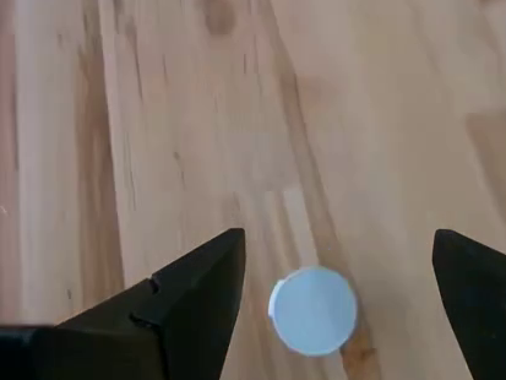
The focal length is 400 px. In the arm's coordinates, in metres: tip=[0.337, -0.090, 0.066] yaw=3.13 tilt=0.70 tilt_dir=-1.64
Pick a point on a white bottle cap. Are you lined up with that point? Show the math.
White bottle cap: pixel (314, 311)
Where the gripper would land, going straight down: (325, 280)
Error right in the picture ≈ -0.009 m
Error up in the picture ≈ -0.016 m
Picture right, in the arm's axes = (cos(yaw), sin(yaw)) = (cos(3.13), sin(3.13)) = (-1.000, 0.012)
Picture up, in the arm's axes = (-sin(yaw), cos(yaw)) = (-0.012, -1.000)
Move = error right × picture right + error up × picture up = -0.009 × (-1.000, 0.012) + (-0.016) × (-0.012, -1.000) = (0.009, 0.016) m
New position = tip + move = (0.337, -0.090) + (0.009, 0.016) = (0.346, -0.074) m
Length of the move = √(0.009² + 0.016²) = 0.018 m
Lined up (within 0.02 m)? 0.018 < 0.02, so yes
